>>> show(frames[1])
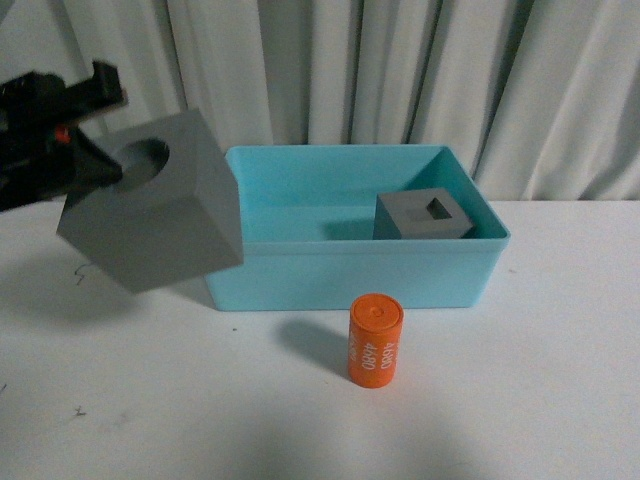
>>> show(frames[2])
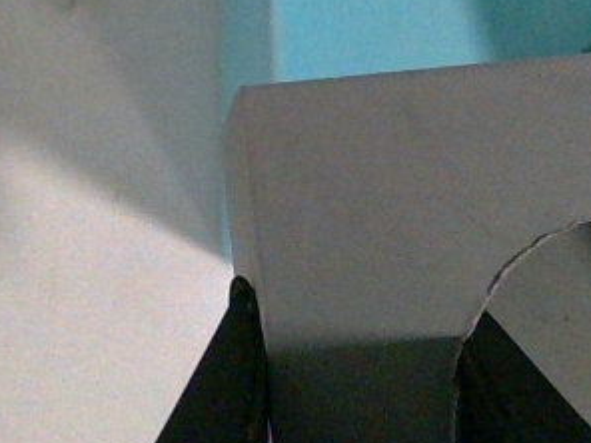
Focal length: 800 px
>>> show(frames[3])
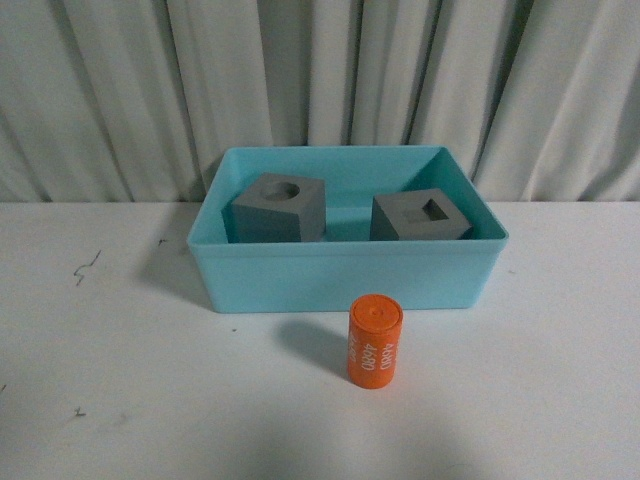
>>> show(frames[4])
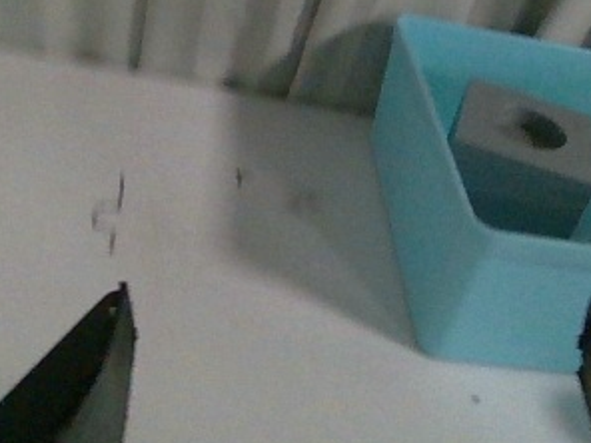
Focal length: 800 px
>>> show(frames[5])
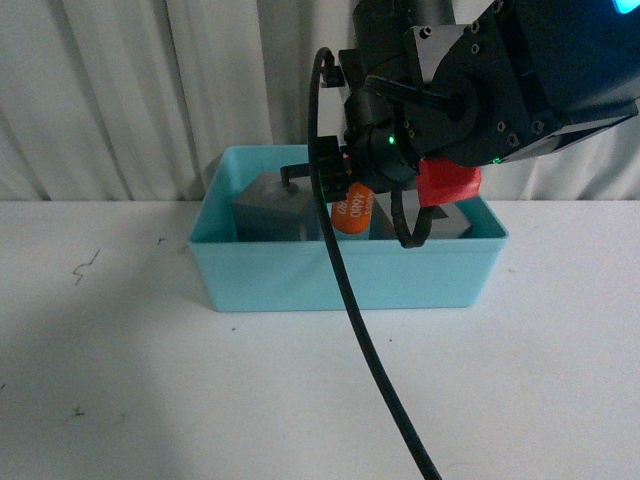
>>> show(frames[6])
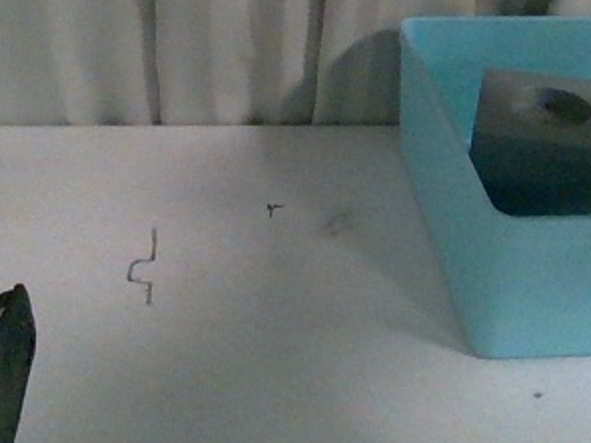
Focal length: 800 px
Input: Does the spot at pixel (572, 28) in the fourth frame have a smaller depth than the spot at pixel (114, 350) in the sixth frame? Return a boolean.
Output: false
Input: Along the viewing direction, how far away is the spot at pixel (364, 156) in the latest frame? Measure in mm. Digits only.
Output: 600
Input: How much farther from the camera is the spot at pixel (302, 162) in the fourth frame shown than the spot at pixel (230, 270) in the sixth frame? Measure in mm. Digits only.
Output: 75
